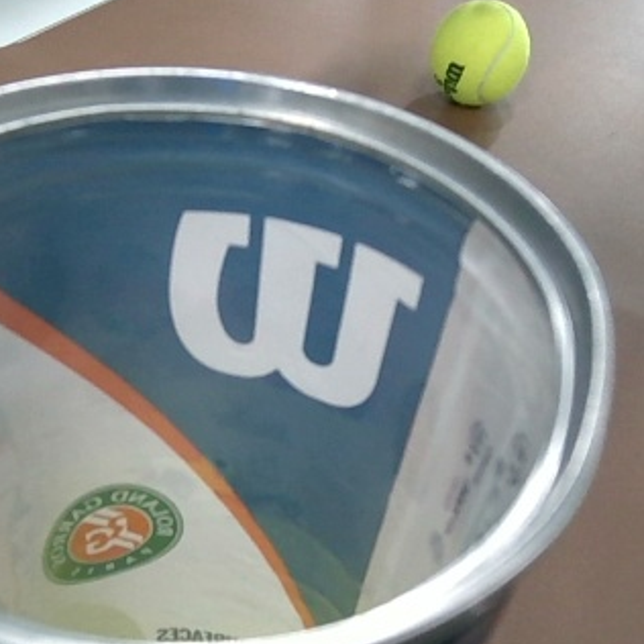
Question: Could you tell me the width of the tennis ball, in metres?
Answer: Roughly 0.064 m

